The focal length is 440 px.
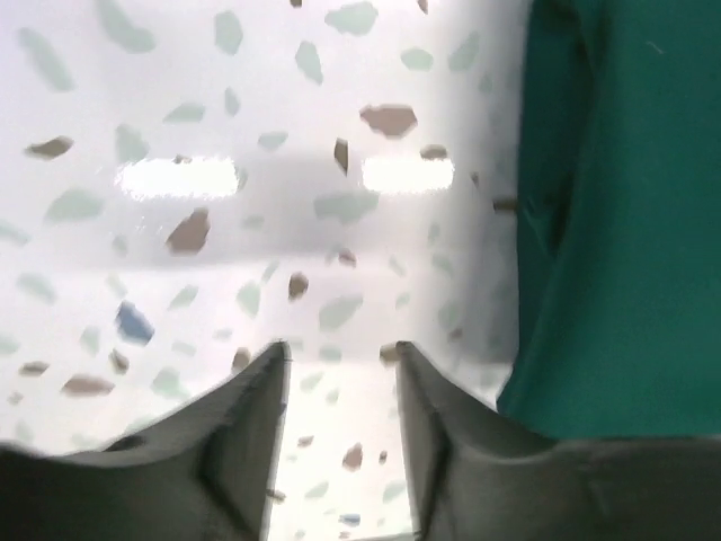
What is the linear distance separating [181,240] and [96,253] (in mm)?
33

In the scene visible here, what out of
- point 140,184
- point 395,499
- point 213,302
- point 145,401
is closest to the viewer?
point 140,184

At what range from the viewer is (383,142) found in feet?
0.54

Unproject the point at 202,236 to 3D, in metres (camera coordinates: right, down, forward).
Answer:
(-0.066, -0.015, 0.174)

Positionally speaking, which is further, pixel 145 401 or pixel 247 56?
pixel 145 401

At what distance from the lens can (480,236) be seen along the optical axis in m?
0.19

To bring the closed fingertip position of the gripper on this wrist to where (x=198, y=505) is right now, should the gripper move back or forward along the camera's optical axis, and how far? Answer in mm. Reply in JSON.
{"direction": "back", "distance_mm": 88}

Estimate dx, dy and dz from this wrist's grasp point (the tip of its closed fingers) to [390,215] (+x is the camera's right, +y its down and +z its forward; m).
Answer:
(0.017, -0.048, 0.033)

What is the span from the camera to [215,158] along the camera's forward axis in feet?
0.52

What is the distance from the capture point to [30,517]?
1.37 inches

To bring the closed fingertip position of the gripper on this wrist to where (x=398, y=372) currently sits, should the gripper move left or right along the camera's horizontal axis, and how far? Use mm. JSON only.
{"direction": "right", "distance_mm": 24}

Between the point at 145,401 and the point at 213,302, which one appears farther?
the point at 145,401

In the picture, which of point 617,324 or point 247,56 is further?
point 617,324

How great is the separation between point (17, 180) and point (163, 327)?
3.02 inches

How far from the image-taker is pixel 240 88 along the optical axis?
0.15 metres

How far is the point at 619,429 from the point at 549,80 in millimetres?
144

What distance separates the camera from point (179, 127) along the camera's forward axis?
0.502 ft

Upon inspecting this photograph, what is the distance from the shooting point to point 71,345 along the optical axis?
0.19 m

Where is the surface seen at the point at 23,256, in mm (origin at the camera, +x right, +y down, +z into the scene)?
(-133, -7, 168)

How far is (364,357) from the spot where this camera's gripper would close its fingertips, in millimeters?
72

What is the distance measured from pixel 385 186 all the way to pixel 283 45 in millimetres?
62

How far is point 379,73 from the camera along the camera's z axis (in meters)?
0.15

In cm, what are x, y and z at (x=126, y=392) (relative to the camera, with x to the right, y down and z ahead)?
(-11.5, 5.7, 20.8)

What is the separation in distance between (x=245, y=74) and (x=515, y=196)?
0.380ft

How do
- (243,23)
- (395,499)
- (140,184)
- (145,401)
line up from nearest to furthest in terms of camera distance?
(243,23) < (140,184) < (145,401) < (395,499)

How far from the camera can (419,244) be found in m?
0.19
